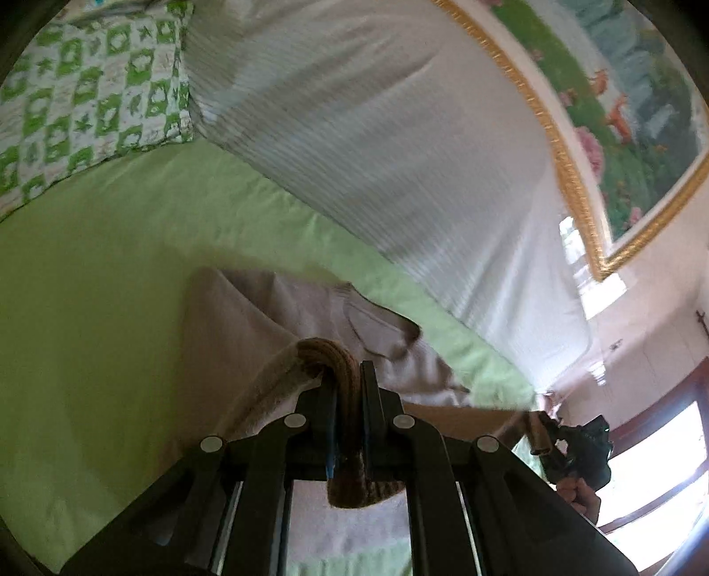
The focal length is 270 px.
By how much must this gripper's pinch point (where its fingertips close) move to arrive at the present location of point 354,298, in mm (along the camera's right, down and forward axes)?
(4, -29, 267)

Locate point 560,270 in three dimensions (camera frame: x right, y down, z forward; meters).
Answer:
(0.485, -0.057, 0.501)

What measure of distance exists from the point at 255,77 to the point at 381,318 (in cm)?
39.4

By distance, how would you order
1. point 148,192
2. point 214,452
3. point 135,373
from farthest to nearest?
1. point 148,192
2. point 135,373
3. point 214,452

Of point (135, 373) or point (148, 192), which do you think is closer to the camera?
point (135, 373)

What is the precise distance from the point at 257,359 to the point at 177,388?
3.45 inches

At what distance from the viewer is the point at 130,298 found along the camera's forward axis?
190 millimetres

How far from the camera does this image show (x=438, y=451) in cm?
6.2

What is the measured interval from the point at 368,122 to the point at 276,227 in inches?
7.15

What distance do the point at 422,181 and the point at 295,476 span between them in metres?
0.360

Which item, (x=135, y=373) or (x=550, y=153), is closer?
(x=135, y=373)

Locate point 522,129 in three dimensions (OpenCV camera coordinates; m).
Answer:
(0.244, -0.237, 0.283)

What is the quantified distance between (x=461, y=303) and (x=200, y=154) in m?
0.534

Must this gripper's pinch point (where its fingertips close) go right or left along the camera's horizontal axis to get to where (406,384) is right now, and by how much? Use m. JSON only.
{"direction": "right", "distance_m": 0.083}

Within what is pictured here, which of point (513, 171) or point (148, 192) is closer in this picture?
point (148, 192)

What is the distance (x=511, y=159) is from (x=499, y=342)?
0.513 m

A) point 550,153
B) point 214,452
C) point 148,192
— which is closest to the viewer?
point 214,452

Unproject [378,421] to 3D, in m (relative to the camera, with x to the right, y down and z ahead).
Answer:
(0.008, 0.039, 0.079)

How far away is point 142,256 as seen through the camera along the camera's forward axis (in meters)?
0.212

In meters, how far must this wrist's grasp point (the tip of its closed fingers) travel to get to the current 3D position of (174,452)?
0.177

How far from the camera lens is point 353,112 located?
0.930 feet

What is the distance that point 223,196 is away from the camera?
1.010ft

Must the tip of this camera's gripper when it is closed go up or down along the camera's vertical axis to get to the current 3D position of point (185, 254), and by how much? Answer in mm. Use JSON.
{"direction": "up", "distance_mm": 77}

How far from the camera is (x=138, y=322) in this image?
18.8cm

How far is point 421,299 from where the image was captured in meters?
0.488

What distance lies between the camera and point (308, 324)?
12.67 inches

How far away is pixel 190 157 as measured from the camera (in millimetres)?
292
